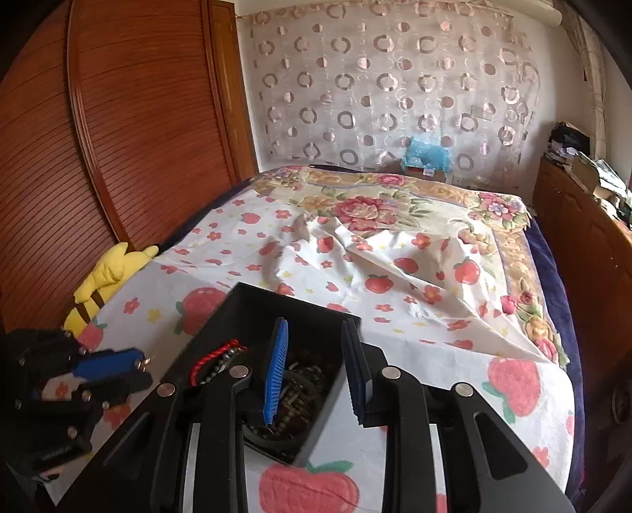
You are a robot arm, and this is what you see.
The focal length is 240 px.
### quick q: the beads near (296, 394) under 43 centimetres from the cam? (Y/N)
Y

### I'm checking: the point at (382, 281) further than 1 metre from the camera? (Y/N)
N

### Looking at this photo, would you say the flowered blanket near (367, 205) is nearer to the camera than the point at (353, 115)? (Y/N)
Y

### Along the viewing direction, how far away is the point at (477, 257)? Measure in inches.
22.5 inches

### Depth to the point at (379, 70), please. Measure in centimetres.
127.5 centimetres

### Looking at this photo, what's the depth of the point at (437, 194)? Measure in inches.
39.4 inches

